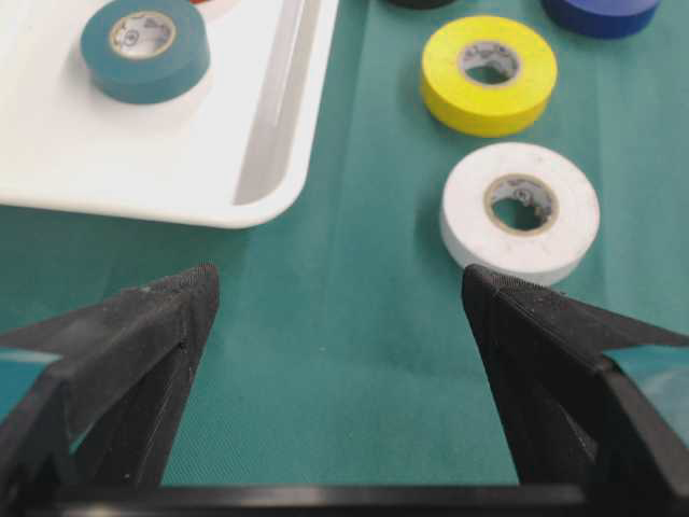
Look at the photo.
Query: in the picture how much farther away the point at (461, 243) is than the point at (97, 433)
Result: 20.4cm.
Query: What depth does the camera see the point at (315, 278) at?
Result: 34.4cm.
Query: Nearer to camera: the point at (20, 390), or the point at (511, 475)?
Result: The point at (20, 390).
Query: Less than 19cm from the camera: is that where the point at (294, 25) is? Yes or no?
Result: No.
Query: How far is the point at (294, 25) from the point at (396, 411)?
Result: 25.0cm.
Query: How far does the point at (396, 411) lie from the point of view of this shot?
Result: 31.1cm.
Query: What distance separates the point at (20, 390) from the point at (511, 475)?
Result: 24.7cm.
